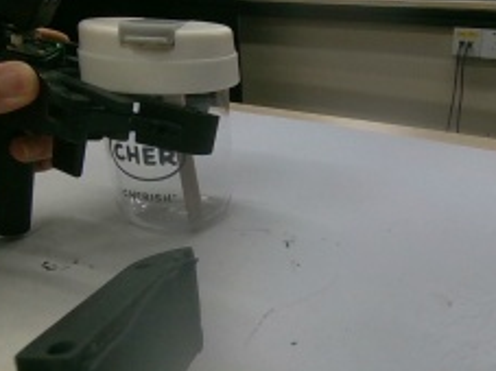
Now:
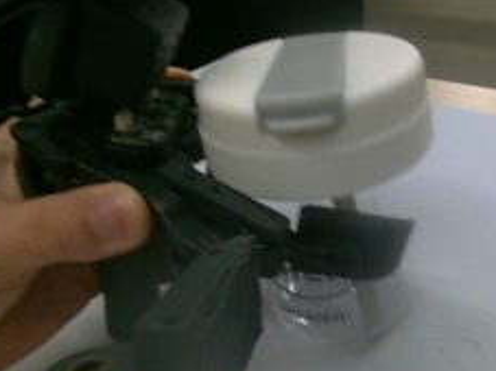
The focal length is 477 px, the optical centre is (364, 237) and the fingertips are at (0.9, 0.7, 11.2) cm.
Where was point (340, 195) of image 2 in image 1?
[170, 95]
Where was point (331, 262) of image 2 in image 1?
[161, 132]
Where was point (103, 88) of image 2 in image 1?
[4, 11]
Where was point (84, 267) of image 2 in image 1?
out of view
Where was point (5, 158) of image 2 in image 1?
out of view
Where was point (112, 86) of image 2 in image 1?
[11, 11]
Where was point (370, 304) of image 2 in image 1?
[192, 194]
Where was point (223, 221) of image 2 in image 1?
[89, 94]
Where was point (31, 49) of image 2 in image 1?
out of view
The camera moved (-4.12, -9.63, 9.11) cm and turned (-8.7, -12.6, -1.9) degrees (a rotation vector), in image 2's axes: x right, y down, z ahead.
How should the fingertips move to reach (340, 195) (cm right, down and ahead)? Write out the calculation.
In image 1: (170, 95)
Lens distortion: small
Corrected for the turn = (170, 95) rotated by (8.7, 12.6, 1.9) degrees = (282, 19)
Disparity in y = 19 - 195 = -176 px
Pixels from centre = 19 - 237 = -218 px
Depth = (focal length · move down - pixels from centre · move ahead) / disparity = (477 · (-9.63) - (-218) · 9.11) / (-176) = (-4593.51 - (-1985.98)) / (-176) = -2607.53 / (-176) = 14.8 cm
Right of the camera = (x - centre x) · depth / focal length = (340 - 364) · 14.8 / 477 = -0.7 cm
Down from the camera = (y - centre y) · depth / focal length = (195 - 237) · 14.8 / 477 = -1.3 cm
Offset = (right, down, depth) - fingertips = (-0.7, -1.3, 14.8) - (0.9, 0.7, 11.2) = (-1.6, -2.0, 3.6) cm
Between the fingers? no
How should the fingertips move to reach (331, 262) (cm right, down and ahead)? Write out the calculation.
In image 1: (161, 132)
Lens distortion: small
Corrected for the turn = (161, 132) rotated by (8.7, 12.6, 1.9) degrees = (274, 57)
Disparity in y = 57 - 262 = -205 px
Pixels from centre = 57 - 237 = -180 px
Depth = (focal length · move down - pixels from centre · move ahead) / disparity = (477 · (-9.63) - (-180) · 9.11) / (-205) = (-4593.51 - (-1639.8)) / (-205) = -2953.71 / (-205) = 14.4 cm
Right of the camera = (x - centre x) · depth / focal length = (331 - 364) · 14.4 / 477 = -1.0 cm
Down from the camera = (y - centre y) · depth / focal length = (262 - 237) · 14.4 / 477 = 0.8 cm
Offset = (right, down, depth) - fingertips = (-1.0, 0.8, 14.4) - (0.9, 0.7, 11.2) = (-1.9, 0.1, 3.2) cm
Between the fingers? no
